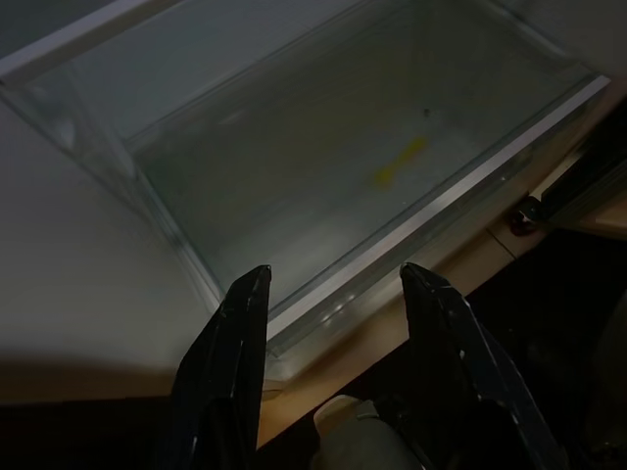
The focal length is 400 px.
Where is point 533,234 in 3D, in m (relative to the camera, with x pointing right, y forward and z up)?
(0.440, 0.807, -0.001)

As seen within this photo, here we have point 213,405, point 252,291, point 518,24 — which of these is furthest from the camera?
point 518,24

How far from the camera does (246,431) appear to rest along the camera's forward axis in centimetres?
7.2

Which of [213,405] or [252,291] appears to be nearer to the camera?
[213,405]

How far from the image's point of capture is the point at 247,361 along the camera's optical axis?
7.8cm

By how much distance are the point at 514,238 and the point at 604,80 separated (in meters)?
0.436

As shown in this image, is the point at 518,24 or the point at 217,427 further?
the point at 518,24

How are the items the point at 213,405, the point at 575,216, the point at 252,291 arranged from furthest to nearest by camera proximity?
the point at 575,216 → the point at 252,291 → the point at 213,405

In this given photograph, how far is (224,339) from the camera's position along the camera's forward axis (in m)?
0.076

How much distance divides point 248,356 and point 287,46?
1.542 feet

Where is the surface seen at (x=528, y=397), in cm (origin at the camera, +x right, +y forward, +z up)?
(3.5, 6.6, -2.7)

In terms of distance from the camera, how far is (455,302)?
0.083m

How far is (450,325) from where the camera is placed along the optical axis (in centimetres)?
7.7

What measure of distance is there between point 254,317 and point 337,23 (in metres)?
0.488

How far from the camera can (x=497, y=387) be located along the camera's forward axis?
66 mm

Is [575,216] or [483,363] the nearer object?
[483,363]

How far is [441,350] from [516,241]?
2.695ft

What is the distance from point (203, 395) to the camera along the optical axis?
0.217 feet

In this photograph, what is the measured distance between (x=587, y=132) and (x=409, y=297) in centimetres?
58.8

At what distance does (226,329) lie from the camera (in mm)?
78

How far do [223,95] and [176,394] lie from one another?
1.522ft

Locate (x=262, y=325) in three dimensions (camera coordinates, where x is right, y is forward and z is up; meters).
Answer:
(-0.013, 0.094, -0.022)

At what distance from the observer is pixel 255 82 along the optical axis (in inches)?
19.29
